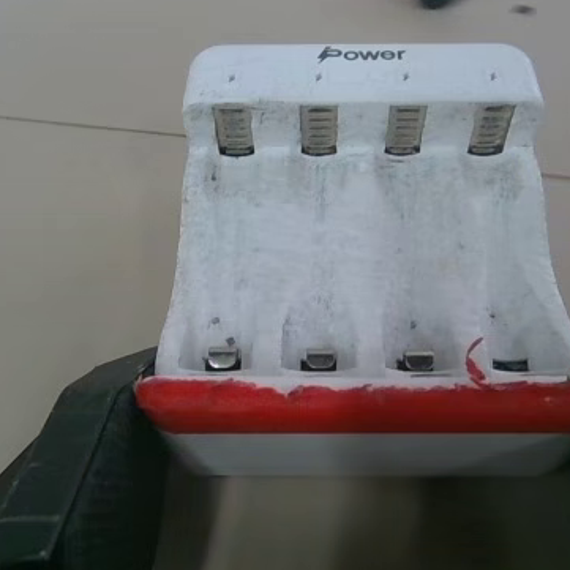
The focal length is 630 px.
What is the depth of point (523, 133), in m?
0.096
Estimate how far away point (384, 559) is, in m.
0.088
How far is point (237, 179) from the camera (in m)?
0.097
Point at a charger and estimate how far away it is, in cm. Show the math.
Position in the image: (365, 253)
Edges: (374, 45), (377, 473)
Span in pixels = sqrt((377 - 374)**2 + (473 - 45)**2) = 428 px
Physical span ~ 6.6 cm
Distance from the camera = focal length * physical span / span in pixels = 630 * 6.6 / 428 = 9.7 cm
